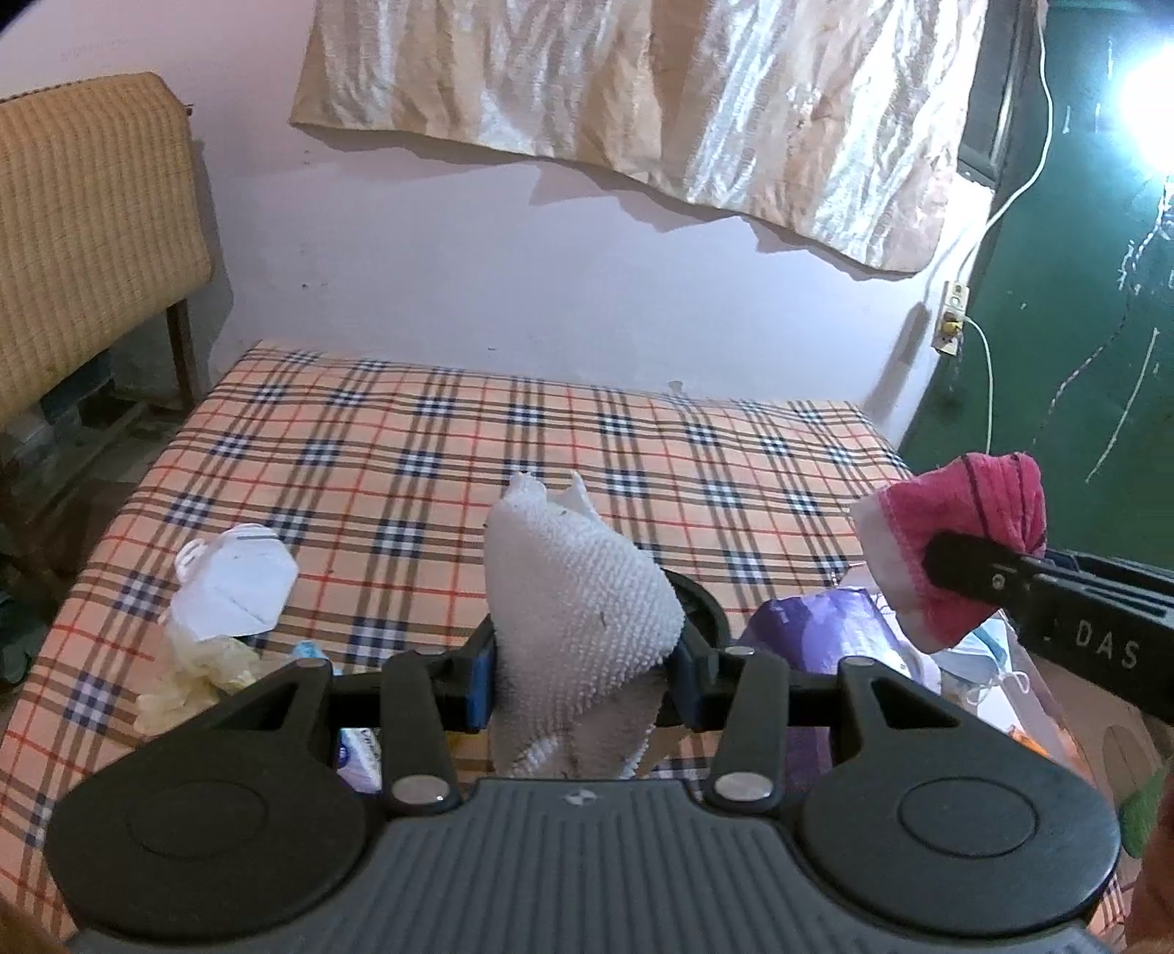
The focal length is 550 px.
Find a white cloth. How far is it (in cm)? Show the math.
Location: (585, 610)
Edges: (494, 628), (682, 622)
Size in the image = √((682 − 494)² + (628 − 622)²) = 188 px
Actual size ≈ 4.4 cm
Distance from the camera = focal length × actual size / size in the image = 550 × 4.4 / 188 = 12.9 cm
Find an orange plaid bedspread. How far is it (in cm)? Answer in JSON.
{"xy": [376, 468], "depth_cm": 47.1}
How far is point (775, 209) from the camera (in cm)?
88.2
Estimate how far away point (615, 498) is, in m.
0.500
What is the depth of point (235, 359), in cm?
102.3
